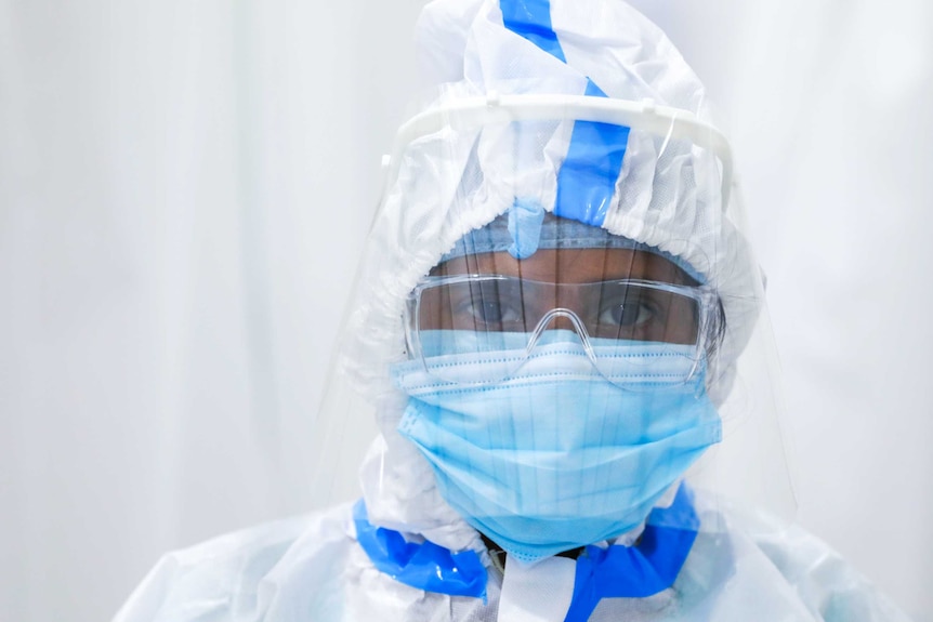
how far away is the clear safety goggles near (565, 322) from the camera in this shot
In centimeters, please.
57.0
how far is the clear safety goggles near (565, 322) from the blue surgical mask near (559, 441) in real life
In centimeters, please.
5.4
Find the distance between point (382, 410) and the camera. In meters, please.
0.619
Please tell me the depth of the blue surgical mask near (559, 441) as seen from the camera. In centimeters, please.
56.4
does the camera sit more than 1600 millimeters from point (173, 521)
No.
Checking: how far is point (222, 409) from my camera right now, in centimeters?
75.2
